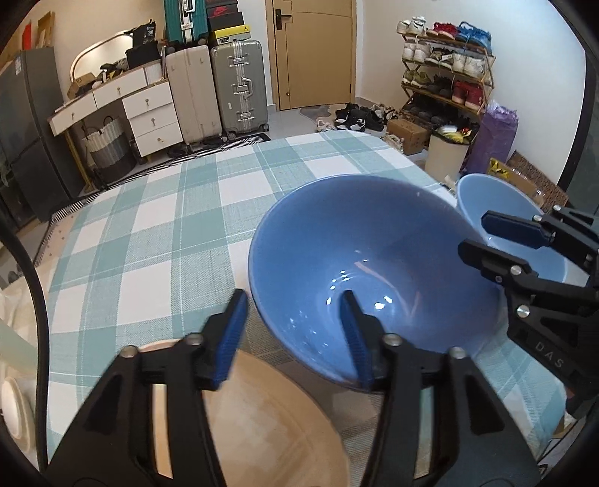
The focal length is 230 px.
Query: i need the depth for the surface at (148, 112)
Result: It's roughly 1356 mm from the lens.
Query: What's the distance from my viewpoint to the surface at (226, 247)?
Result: The camera is 300 mm from the surface at (226, 247).
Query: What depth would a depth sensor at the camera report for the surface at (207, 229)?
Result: About 326 mm from the camera.
